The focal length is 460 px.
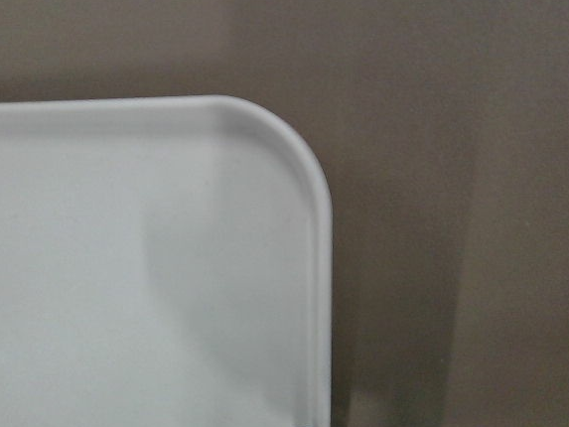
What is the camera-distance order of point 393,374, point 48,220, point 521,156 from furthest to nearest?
point 48,220
point 393,374
point 521,156

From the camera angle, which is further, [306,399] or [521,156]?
[306,399]

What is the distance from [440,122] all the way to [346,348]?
0.268 ft

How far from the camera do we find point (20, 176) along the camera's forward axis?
182 millimetres

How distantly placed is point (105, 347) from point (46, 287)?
1.34 inches

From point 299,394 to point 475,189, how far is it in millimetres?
92

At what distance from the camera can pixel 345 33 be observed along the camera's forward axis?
0.144 meters

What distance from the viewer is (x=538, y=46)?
127 millimetres

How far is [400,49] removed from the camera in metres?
0.139

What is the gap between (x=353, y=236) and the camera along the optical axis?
0.153 meters

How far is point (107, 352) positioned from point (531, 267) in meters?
0.152

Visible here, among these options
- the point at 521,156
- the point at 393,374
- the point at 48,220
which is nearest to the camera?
the point at 521,156

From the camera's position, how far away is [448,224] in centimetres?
14.3

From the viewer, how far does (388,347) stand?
0.511ft

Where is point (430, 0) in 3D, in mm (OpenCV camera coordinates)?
(43, -63, 134)

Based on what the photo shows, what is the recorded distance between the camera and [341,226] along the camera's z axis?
6.06 inches

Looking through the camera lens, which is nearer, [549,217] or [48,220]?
[549,217]

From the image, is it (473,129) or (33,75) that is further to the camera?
(33,75)

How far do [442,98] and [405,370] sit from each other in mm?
90

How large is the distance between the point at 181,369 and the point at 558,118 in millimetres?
150

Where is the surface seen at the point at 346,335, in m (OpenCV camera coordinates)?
(0.021, 0.042, 0.160)

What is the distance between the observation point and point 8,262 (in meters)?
0.186

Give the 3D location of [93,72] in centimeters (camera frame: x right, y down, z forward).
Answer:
(-7.4, -5.5, 17.8)
